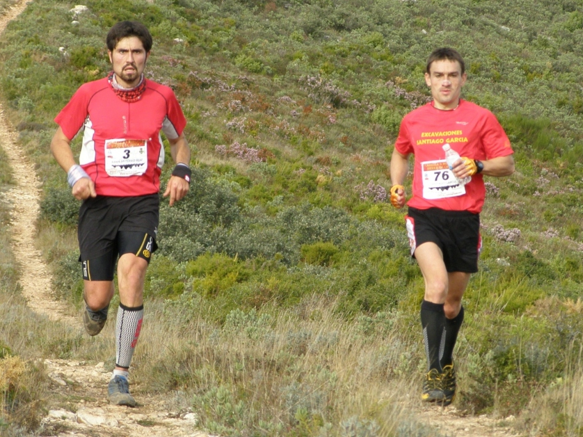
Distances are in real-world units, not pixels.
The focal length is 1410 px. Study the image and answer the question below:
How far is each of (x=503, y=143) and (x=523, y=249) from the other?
23.1 metres

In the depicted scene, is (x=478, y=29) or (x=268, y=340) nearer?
(x=268, y=340)

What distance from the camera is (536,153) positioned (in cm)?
5294

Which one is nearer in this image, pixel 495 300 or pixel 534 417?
pixel 534 417

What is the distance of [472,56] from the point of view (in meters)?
69.6

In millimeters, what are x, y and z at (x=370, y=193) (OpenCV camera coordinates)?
(2062, -653, 36821)

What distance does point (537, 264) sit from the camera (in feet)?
85.4

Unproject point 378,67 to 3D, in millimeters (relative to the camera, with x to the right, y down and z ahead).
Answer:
(3784, -6588, 61326)

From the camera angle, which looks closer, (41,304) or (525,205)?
(41,304)

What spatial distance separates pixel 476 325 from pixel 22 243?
14.7 metres

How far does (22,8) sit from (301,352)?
160ft

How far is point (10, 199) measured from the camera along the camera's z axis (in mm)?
28086

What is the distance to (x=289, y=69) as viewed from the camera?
55591 mm

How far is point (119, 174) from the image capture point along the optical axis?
892cm

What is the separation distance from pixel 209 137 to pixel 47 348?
2765cm

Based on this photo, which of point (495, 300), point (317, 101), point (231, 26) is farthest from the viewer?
point (231, 26)

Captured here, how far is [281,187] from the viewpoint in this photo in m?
34.4

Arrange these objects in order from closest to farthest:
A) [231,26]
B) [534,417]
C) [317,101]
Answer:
[534,417] → [317,101] → [231,26]

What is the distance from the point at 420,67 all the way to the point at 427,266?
5426cm

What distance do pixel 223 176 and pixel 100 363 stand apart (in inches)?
896

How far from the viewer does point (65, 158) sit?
9.09m

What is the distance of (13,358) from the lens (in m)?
7.30

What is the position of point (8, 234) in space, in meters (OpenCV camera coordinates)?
(-5.00, 0.28, 24.89)
